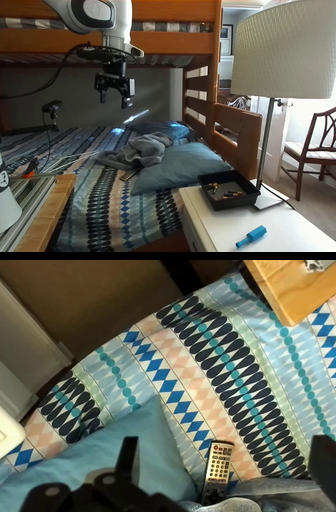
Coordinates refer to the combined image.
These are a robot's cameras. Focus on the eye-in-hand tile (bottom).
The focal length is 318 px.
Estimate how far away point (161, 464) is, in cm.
57.0
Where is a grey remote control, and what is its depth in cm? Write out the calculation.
Pixel: (218, 466)
Edges: (206, 471), (229, 475)
Size in the image = sqrt((229 - 206)^2 + (475 - 471)^2) = 23 px
True size ≈ 5.0 cm
Depth = focal length * true size / size in the image = 318 * 5.0 / 23 = 69.1 cm
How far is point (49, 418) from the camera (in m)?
0.586
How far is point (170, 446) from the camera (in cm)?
58.5
